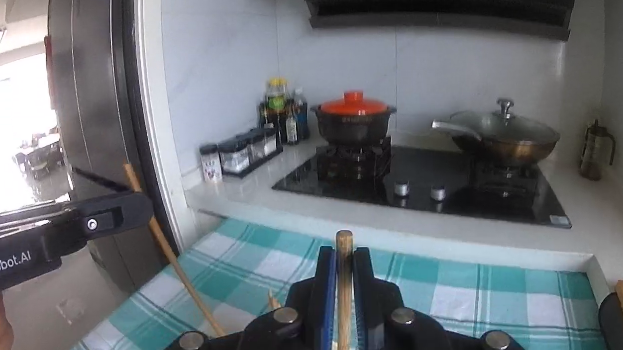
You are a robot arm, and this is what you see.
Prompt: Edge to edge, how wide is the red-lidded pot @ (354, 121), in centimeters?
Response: roughly 20.3 centimeters

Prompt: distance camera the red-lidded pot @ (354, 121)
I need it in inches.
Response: roughly 31.6 inches

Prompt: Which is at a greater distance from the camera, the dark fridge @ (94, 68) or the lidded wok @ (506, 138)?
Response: the dark fridge

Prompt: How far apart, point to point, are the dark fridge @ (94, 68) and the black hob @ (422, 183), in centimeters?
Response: roughly 110.1 centimeters

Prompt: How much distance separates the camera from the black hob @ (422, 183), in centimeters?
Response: roughly 78.4 centimeters

